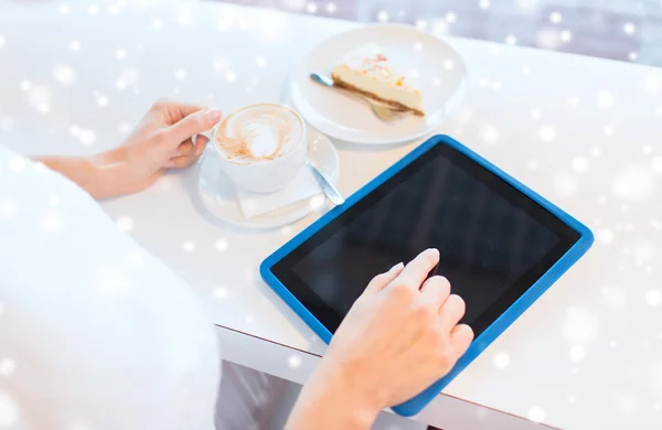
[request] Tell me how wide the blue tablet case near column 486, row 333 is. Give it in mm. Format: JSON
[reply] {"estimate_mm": 227}
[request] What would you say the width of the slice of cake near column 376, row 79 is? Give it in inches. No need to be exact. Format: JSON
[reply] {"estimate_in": 2}
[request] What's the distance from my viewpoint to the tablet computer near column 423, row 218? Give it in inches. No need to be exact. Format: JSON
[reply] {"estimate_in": 39}
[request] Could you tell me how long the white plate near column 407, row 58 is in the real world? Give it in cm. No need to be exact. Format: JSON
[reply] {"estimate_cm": 20}
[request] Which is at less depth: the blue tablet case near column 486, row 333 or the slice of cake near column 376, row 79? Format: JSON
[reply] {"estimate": "blue tablet case"}
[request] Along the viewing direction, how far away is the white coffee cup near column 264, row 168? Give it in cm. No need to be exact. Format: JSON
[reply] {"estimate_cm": 99}
